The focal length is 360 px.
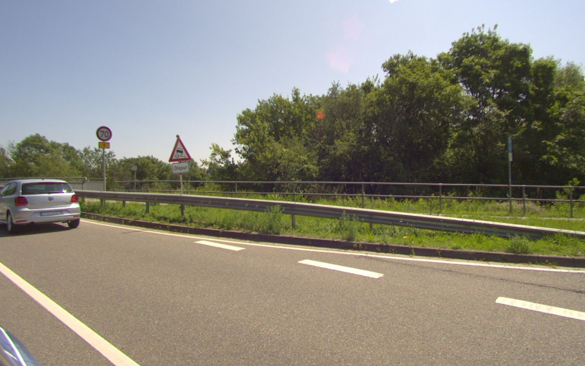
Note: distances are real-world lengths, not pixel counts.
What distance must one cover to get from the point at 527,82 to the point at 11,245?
31.7 m

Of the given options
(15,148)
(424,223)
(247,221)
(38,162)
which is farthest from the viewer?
(15,148)

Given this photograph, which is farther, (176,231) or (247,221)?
(176,231)

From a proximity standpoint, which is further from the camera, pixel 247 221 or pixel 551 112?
pixel 551 112

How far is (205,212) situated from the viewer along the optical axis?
11.5 m

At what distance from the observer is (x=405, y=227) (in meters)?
7.97

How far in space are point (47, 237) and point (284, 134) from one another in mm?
27281

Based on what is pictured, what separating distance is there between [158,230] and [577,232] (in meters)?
9.84

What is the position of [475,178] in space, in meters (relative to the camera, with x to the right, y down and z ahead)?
(11.66, -0.32, 22.58)

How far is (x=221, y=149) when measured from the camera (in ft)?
107

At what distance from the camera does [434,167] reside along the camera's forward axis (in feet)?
85.7

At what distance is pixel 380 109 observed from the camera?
2419 centimetres

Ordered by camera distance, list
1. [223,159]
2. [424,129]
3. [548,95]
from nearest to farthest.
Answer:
1. [424,129]
2. [548,95]
3. [223,159]

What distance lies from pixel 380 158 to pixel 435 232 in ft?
55.7

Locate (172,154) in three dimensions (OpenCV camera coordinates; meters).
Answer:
(-3.57, -0.83, 10.59)

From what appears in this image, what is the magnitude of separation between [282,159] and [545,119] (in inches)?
690

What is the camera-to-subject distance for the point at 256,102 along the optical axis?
119ft

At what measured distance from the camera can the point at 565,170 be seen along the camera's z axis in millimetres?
21715

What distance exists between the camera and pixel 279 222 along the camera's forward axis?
27.5 ft

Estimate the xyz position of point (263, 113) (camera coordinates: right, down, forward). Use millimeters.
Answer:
(-2835, -6583, 34393)

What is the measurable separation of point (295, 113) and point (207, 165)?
9.06 meters

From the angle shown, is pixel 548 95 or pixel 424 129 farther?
pixel 548 95

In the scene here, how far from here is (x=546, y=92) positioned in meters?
23.8
